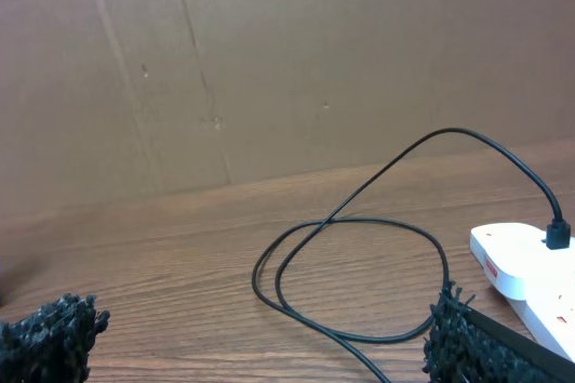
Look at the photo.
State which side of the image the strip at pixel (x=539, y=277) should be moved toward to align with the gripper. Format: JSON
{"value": "left"}
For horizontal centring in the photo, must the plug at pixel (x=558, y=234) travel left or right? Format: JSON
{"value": "left"}
